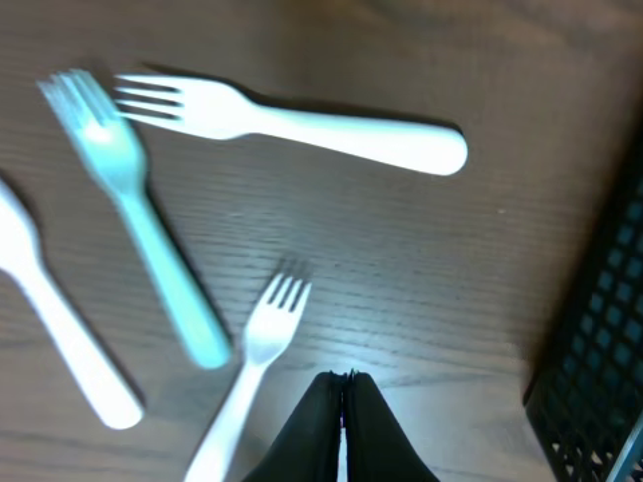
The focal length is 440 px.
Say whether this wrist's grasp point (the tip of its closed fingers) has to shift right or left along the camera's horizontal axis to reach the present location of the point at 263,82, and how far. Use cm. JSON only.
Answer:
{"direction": "left", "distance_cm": 3.0}

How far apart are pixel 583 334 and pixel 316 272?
0.141 meters

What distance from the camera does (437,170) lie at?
21.6 centimetres

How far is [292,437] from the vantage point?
65 millimetres

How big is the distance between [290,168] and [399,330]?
10.8 centimetres

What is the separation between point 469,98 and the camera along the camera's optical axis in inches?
8.22

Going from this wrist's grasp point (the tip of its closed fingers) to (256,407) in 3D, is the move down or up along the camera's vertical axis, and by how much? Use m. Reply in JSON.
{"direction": "down", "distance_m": 0.064}

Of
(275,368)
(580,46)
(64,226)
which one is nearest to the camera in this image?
(580,46)

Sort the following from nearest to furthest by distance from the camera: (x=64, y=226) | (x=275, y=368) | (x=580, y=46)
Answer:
(x=580, y=46), (x=64, y=226), (x=275, y=368)

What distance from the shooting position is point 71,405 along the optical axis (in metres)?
0.254

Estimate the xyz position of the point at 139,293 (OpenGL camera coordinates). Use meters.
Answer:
(-0.096, -0.028, -0.235)

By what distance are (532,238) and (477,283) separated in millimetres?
38

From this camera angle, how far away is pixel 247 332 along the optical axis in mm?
240

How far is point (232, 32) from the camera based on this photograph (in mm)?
199

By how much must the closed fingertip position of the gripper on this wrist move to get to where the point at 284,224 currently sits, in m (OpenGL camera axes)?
(-0.022, 0.042, -0.130)

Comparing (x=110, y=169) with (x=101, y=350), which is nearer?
(x=110, y=169)

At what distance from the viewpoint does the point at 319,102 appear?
20.8 centimetres

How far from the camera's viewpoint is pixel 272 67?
204mm

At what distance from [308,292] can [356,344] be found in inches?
1.67

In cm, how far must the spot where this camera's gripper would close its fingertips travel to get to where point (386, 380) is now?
16.9

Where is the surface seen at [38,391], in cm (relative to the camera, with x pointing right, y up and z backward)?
(-16.1, -8.6, -25.1)

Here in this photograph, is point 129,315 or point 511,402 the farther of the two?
point 511,402

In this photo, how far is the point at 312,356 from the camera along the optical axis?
0.248 metres

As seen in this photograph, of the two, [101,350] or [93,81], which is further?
[101,350]

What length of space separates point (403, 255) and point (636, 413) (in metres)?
0.121

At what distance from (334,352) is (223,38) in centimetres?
17.2

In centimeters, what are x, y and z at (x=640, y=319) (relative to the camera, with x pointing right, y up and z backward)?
(13.8, -3.4, -18.0)
